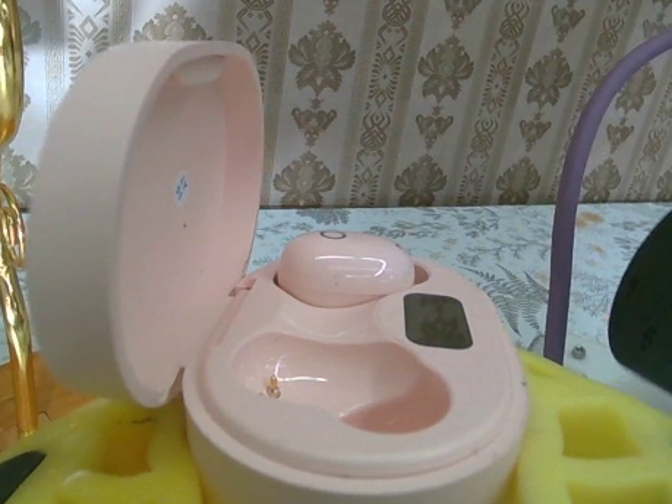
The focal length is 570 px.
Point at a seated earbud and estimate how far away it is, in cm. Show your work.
Position in the image: (344, 265)
Edge pixels: (275, 269), (415, 269)
Size in pixels = 415 - 275 = 140 px
Physical size ≈ 2.1 cm
Depth = focal length * physical size / size in pixels = 570 * 2.1 / 140 = 8.6 cm
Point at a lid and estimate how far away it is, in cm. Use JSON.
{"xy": [150, 219], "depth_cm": 6.9}
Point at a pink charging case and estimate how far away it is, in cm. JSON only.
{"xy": [362, 400], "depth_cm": 6.5}
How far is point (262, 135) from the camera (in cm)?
9.6
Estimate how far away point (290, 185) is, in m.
0.612
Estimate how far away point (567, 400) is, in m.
0.069
